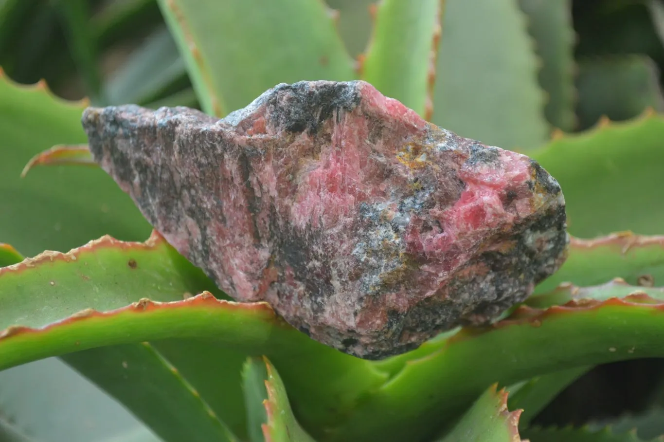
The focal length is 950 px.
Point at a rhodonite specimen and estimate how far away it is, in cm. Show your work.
Position in the image: (341, 211)
Edge pixels: (92, 151), (560, 264)
Apparent size = sqrt((560 - 92)**2 + (264 - 151)**2) = 481 px
Physical size ~ 13.0 cm
Distance from the camera = focal length * physical size / apparent size = 950 * 13.0 / 481 = 25.7 cm
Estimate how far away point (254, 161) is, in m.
0.257
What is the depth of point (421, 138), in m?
0.257
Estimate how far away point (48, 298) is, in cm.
24.9
